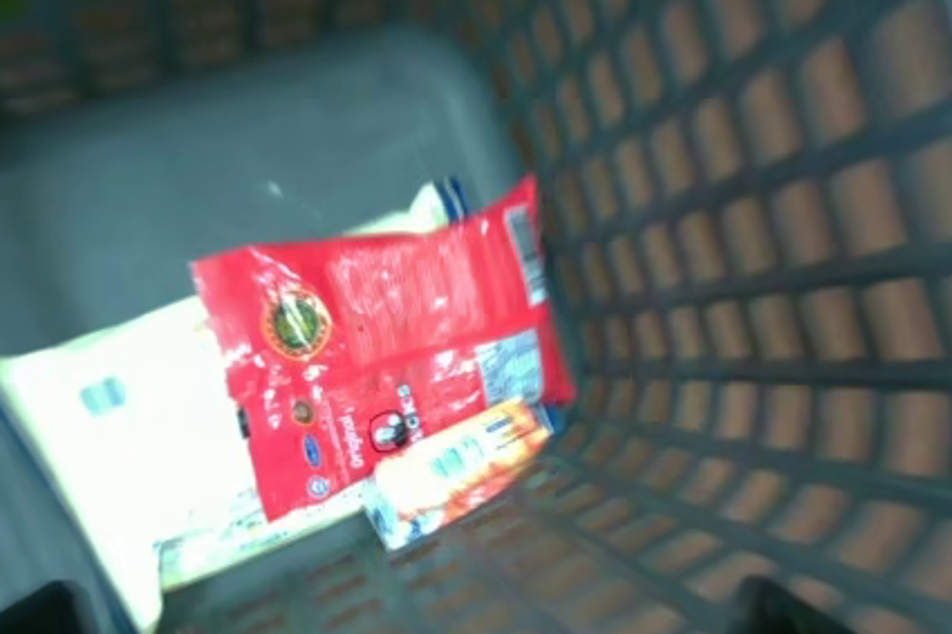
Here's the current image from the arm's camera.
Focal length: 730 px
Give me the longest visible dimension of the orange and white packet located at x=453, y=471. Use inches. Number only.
3.3
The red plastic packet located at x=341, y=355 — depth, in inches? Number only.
12.1
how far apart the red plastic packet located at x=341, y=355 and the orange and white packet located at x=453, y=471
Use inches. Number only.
2.6
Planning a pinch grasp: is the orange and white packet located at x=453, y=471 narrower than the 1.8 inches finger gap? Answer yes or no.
yes
